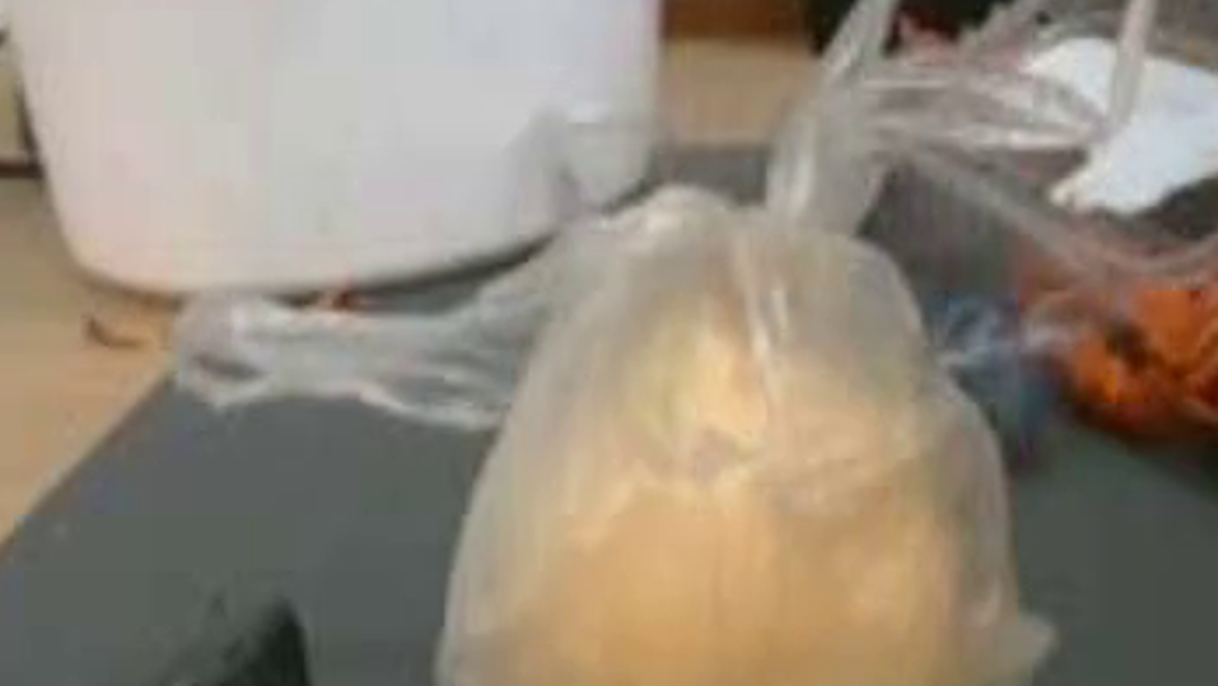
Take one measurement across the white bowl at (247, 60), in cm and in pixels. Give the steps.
True size: about 18.3 cm
Edges: (26, 88), (658, 9)
Size in the image = sqrt((658 - 26)^2 + (88 - 9)^2) = 637 px
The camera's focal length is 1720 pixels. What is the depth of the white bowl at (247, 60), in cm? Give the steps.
Depth = focal length * true size / size in the image = 1720 * 18.3 / 637 = 49.4 cm
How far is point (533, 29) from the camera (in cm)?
49.3
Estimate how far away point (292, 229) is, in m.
0.486
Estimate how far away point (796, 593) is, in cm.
24.7
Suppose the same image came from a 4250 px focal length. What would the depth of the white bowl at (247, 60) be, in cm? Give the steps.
Depth = focal length * true size / size in the image = 4250 * 18.3 / 637 = 122.1 cm
